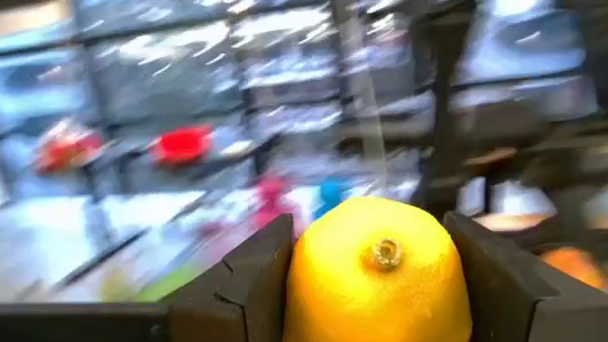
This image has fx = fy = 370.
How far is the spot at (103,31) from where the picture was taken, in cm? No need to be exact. 302 centimetres.
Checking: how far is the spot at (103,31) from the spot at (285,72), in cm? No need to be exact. 153 centimetres.
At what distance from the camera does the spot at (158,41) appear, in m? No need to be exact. 2.97 metres.
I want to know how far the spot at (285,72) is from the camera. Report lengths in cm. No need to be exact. 282 centimetres.
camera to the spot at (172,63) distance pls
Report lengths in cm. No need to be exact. 301 centimetres.
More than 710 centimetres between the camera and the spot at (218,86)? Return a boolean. False
